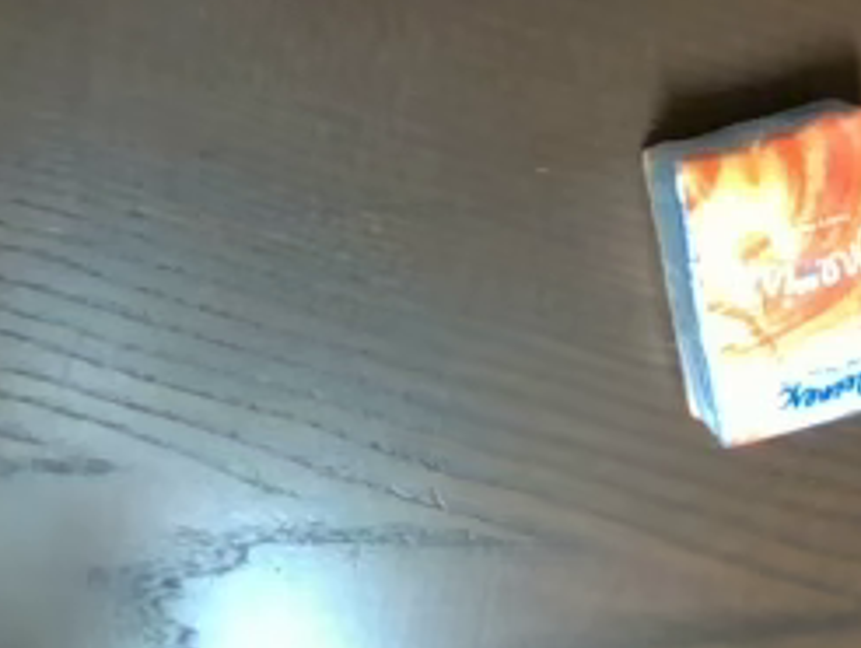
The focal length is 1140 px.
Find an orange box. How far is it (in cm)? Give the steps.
Pixel: (768, 190)
Endpoints: (758, 123), (816, 422)
Apparent span = √((816 − 758)² + (422 − 123)²) = 305 px
Real span ≈ 7.4 cm
Distance from the camera = focal length × real span / apparent span = 1140 × 7.4 / 305 = 27.7 cm
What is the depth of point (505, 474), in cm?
29.9
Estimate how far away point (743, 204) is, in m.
0.262
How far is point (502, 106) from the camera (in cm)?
27.8
